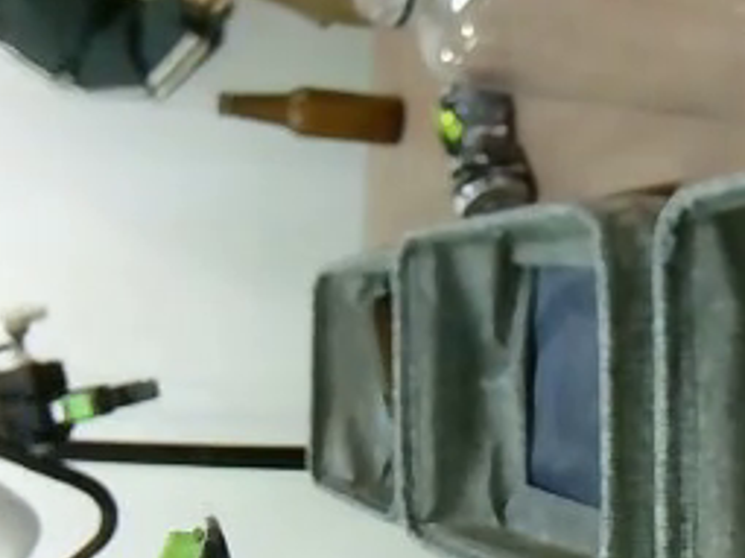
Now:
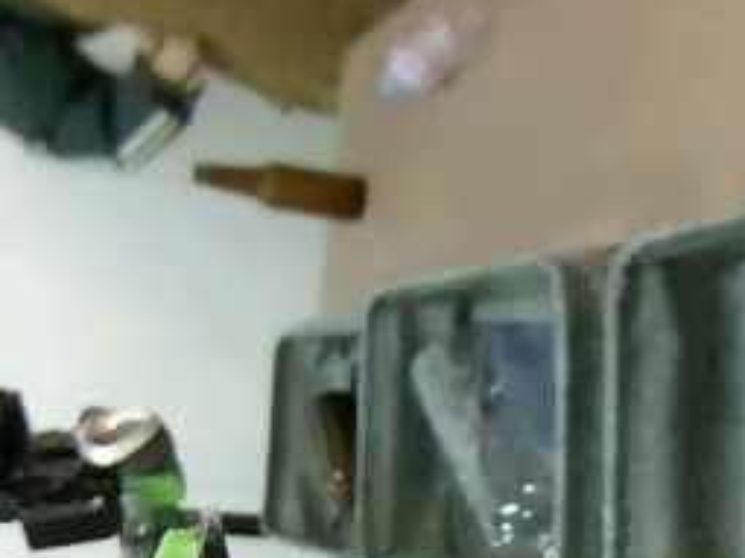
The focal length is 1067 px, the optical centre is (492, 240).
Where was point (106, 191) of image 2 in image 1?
[137, 120]
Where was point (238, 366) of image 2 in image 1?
[280, 298]
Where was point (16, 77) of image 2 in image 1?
[36, 9]
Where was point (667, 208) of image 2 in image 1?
[725, 141]
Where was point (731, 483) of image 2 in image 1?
out of view
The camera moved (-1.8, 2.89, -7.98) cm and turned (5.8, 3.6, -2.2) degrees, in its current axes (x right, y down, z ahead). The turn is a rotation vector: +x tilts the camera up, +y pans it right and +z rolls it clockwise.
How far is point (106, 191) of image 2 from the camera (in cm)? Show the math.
Match in image 1: (137, 120)
Lens distortion: too large to triangulate
Depth by eye: about 154.7 cm
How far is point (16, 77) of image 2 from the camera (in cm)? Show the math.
Match in image 1: (36, 9)
Lens distortion: too large to triangulate
Depth by eye: about 138.7 cm
